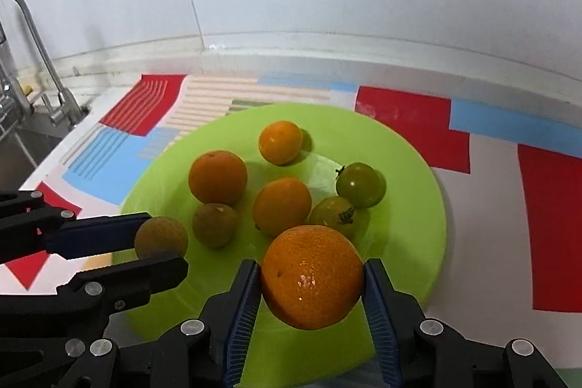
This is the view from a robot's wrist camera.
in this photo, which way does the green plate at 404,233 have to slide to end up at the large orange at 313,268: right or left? left
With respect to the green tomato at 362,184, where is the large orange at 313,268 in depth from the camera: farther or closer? closer
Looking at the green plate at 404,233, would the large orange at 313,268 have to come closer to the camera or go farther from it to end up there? farther
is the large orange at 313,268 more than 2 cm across Yes
